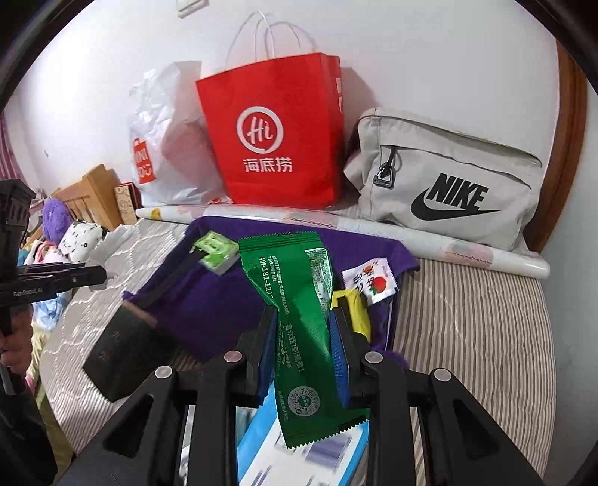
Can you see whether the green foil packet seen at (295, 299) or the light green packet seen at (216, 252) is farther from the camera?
The light green packet
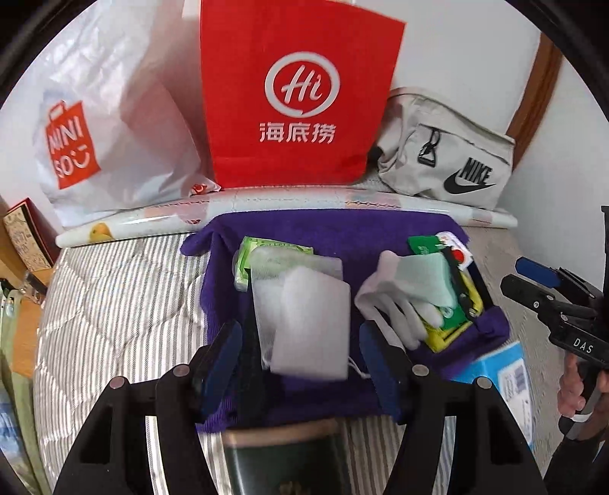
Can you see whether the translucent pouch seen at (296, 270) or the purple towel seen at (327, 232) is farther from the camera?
The purple towel
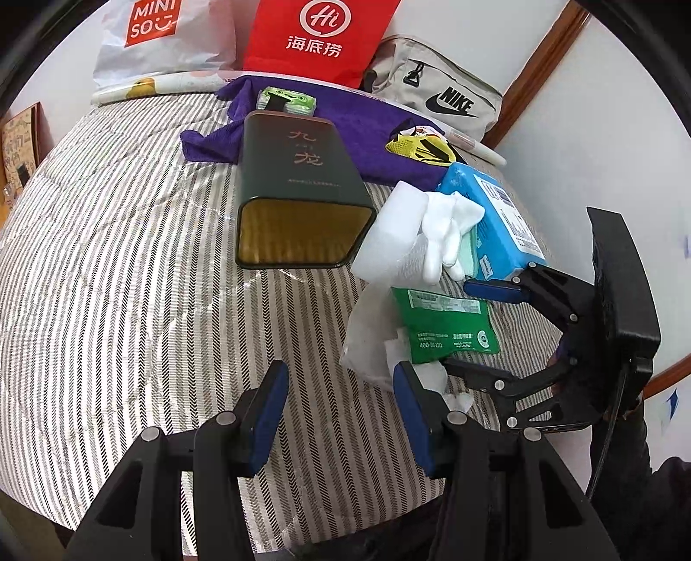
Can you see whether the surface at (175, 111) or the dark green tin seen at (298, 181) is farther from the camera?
The surface at (175, 111)
